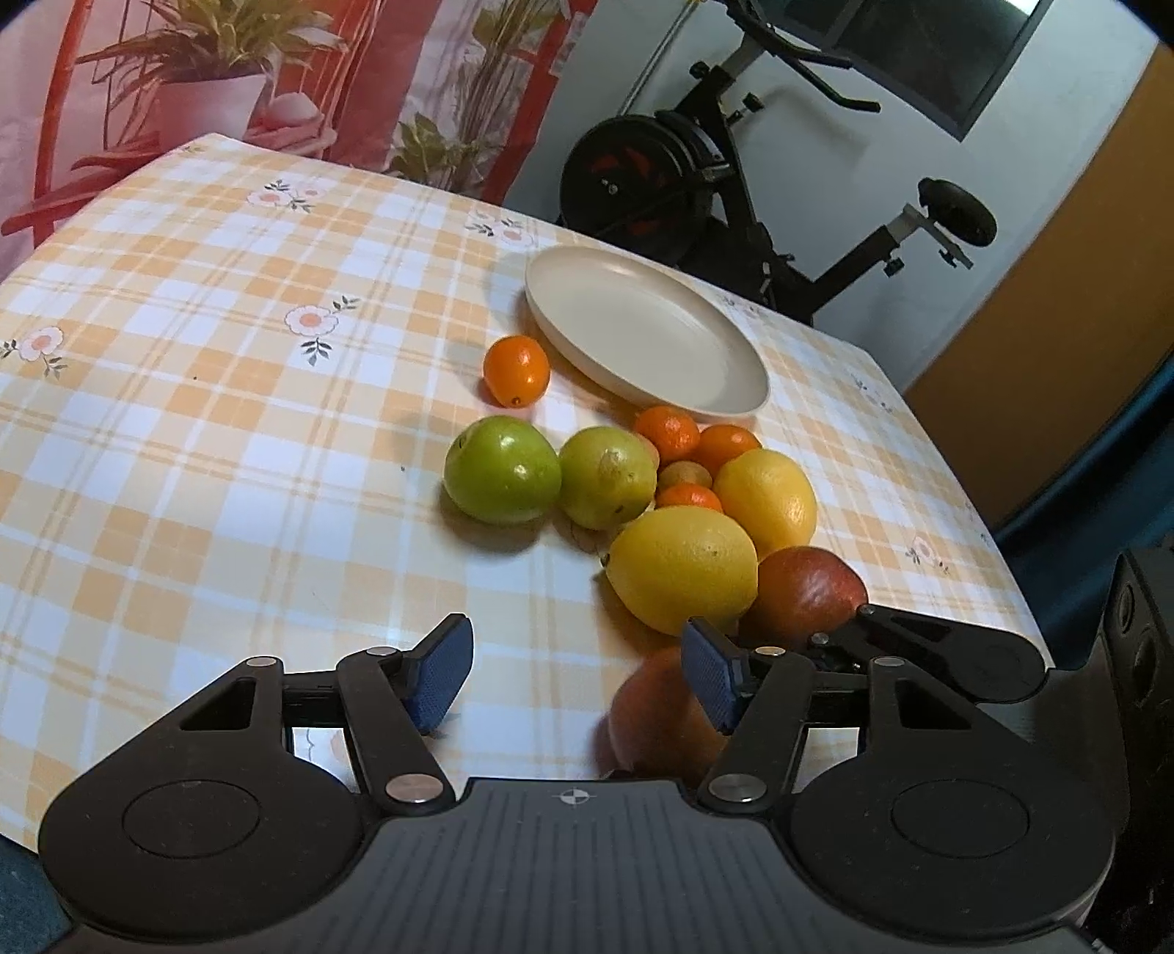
Please work out how wide the green fruit at <503, 475> is. around 1.8 in
Camera distance of the green fruit at <503, 475>? around 8.3 in
Determine whether the exercise bike or the beige plate is closer to the camera. the beige plate
